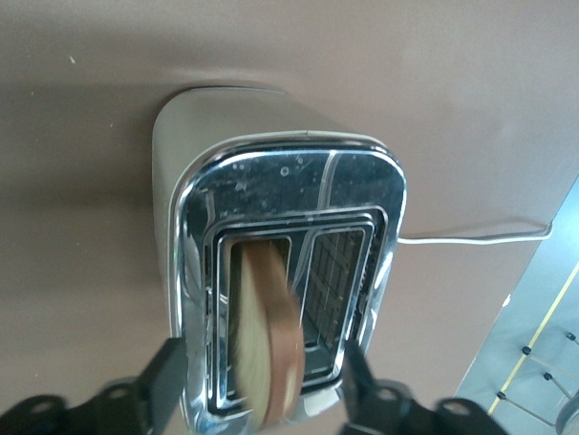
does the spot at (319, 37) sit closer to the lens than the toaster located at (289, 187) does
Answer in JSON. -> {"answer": false}
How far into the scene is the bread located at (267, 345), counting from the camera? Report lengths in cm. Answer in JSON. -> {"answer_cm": 20.6}
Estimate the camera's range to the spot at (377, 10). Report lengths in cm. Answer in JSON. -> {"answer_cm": 36.9}
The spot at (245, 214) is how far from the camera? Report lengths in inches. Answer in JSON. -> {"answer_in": 8.0}
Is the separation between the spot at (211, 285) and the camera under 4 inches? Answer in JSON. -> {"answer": false}
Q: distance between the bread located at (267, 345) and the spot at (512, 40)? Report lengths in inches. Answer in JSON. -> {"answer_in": 18.4}
